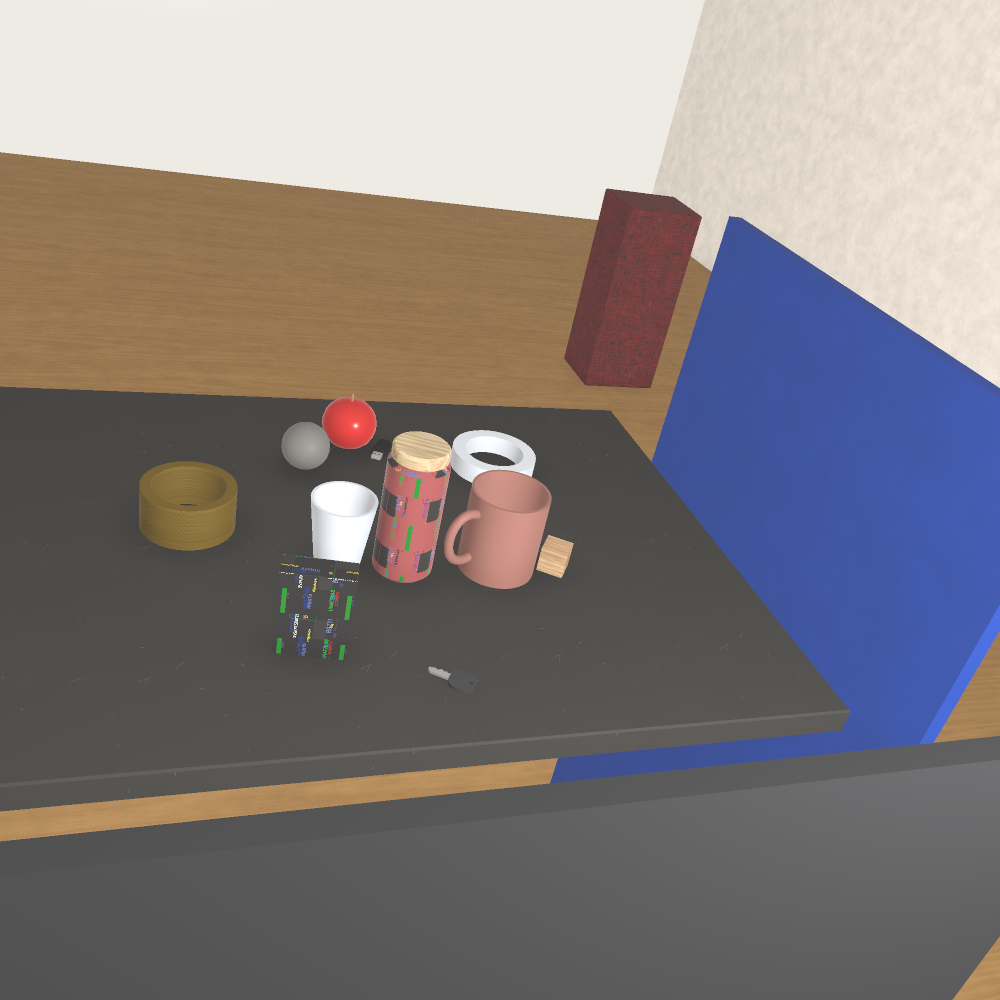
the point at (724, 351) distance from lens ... 1.4 meters
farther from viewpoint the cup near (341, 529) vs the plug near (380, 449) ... the plug
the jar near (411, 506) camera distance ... 1.0 meters
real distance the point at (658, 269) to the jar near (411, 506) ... 2.8 meters
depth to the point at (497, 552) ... 1.0 meters
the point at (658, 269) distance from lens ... 3.5 meters
